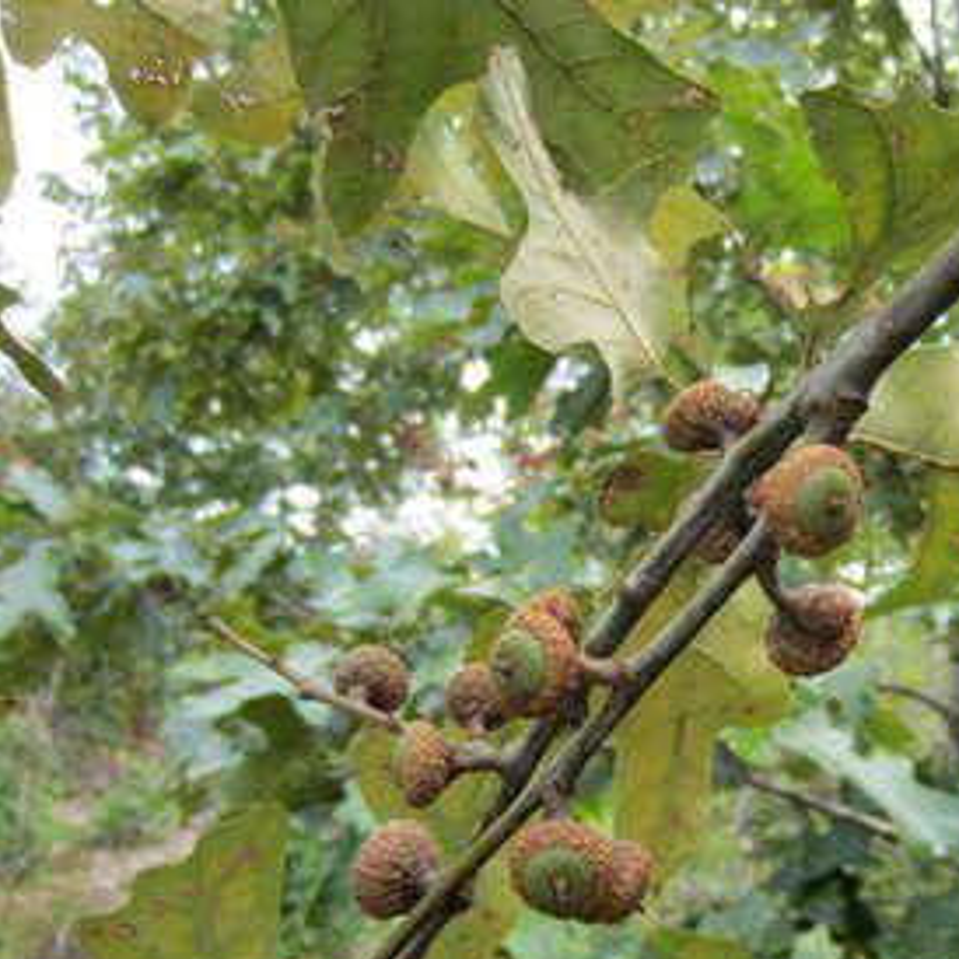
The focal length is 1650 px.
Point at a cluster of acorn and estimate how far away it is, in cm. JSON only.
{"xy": [558, 670], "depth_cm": 24.5}
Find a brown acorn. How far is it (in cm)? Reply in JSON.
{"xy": [810, 498], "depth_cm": 24.2}
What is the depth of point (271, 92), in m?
0.34
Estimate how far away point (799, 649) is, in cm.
27.1
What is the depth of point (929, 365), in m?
0.31
